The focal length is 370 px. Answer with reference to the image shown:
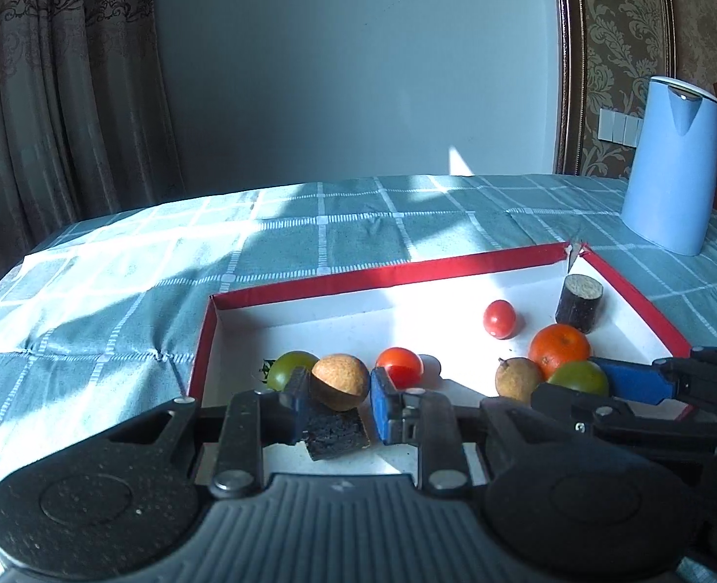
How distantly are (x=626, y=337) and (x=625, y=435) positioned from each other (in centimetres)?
18.9

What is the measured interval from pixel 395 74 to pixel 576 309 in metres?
0.900

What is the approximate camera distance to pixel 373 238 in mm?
385

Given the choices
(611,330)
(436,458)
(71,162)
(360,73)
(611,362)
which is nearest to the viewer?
(436,458)

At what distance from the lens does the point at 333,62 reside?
2.917ft

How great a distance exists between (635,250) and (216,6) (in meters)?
1.219

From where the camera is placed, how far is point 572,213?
438mm

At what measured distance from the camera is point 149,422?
0.078 m

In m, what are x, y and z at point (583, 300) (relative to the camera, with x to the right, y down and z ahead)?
(0.162, 0.007, 0.226)

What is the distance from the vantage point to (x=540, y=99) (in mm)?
834

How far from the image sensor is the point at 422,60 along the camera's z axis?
852mm

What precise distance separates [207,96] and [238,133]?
0.171 meters

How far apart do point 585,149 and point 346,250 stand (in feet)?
2.761

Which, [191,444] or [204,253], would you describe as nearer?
[191,444]

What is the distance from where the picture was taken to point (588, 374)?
0.143m

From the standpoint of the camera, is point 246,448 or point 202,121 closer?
point 246,448

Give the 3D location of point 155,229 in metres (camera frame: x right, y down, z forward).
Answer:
(-0.277, -0.085, 0.439)

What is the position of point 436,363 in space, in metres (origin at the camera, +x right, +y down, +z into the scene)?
(0.050, 0.046, 0.230)

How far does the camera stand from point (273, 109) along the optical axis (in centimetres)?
98.7

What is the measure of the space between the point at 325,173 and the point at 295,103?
0.788ft

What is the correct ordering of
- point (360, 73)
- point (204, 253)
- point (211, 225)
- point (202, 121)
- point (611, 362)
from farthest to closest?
point (202, 121) > point (360, 73) > point (211, 225) > point (204, 253) > point (611, 362)

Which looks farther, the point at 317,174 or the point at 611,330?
the point at 317,174

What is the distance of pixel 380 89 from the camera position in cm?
91.8
